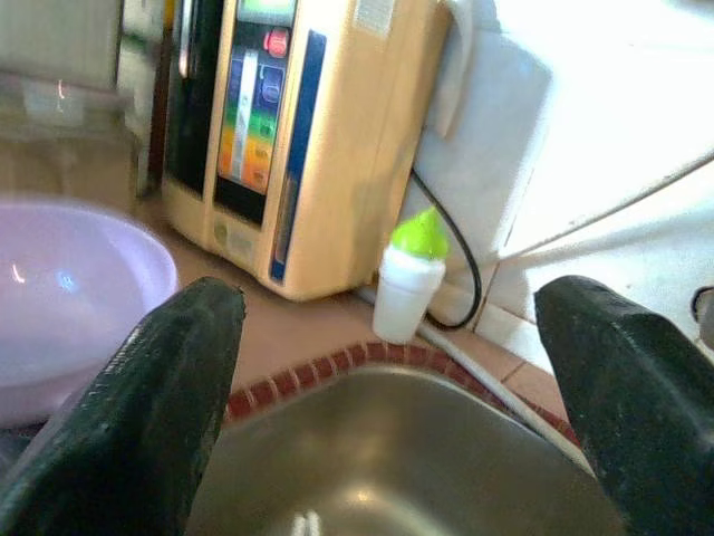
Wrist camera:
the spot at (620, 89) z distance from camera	34.4 cm.
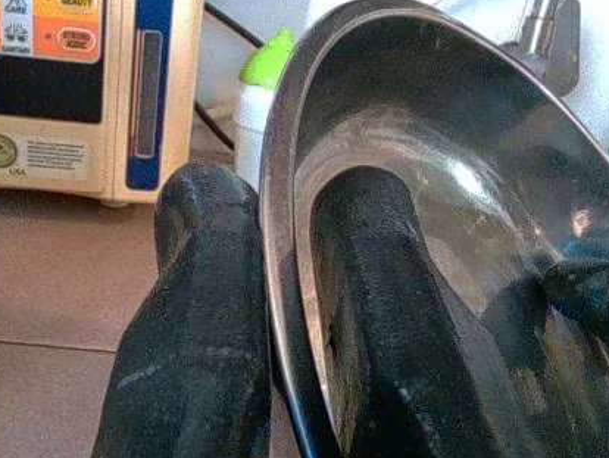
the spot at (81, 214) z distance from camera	34.1 cm.
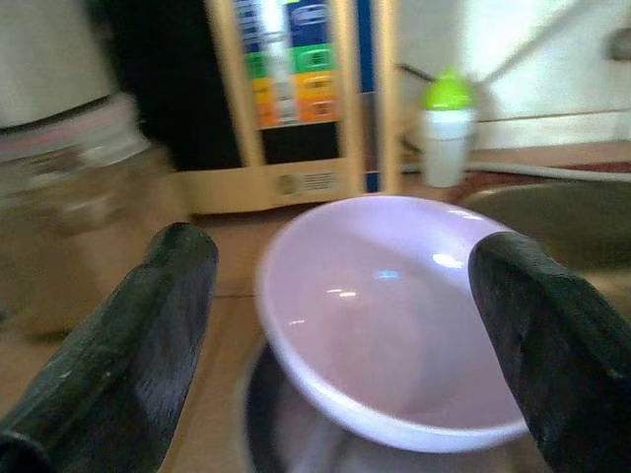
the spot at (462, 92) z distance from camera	37.3 cm.
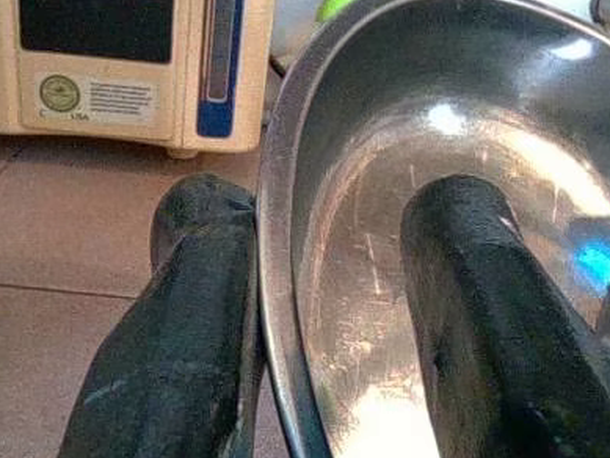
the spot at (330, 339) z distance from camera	12.2 cm.
